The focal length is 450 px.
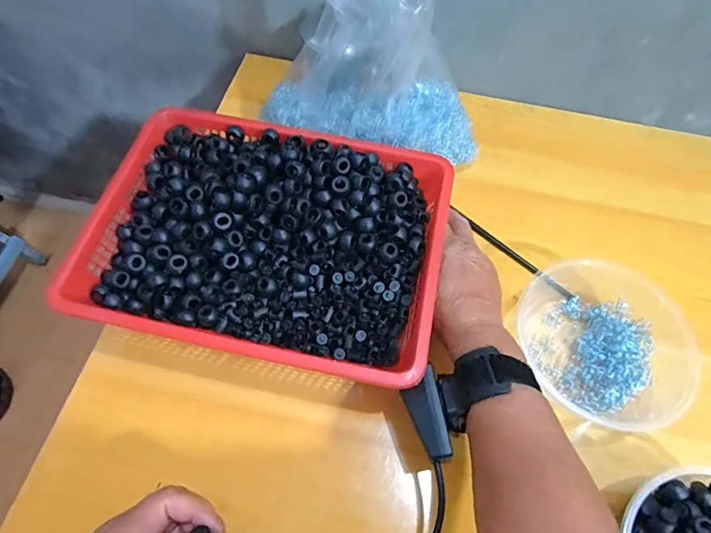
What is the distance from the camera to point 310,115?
0.470 m

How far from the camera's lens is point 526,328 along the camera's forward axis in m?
0.421

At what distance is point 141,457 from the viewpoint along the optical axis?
0.368m

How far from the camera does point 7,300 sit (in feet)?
2.993

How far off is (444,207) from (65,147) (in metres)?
0.860

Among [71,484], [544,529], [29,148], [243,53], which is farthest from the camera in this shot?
[29,148]

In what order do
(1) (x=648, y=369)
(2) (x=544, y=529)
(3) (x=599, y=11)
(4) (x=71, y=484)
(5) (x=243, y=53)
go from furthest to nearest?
1. (5) (x=243, y=53)
2. (3) (x=599, y=11)
3. (1) (x=648, y=369)
4. (4) (x=71, y=484)
5. (2) (x=544, y=529)

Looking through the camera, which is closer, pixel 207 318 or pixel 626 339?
pixel 207 318

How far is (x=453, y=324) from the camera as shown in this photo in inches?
13.62

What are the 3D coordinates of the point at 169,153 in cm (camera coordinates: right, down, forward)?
(-18.0, -10.9, 43.5)

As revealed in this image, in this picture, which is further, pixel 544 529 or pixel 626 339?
pixel 626 339

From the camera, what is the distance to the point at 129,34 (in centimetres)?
62.9

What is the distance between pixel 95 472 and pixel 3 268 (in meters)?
0.734

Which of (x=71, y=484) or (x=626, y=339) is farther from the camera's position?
(x=626, y=339)

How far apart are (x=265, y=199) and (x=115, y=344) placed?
0.189 meters

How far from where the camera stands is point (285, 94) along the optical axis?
0.483 metres

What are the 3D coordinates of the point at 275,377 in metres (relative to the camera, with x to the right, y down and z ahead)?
(-0.071, 0.099, 0.401)

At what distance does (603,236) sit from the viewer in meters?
0.486

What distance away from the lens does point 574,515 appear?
23.9 cm

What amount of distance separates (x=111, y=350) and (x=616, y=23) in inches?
23.03

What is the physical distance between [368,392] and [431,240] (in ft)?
0.559

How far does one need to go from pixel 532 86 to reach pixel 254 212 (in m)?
0.376

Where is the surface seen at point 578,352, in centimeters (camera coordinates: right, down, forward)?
(20.2, 7.8, 40.8)
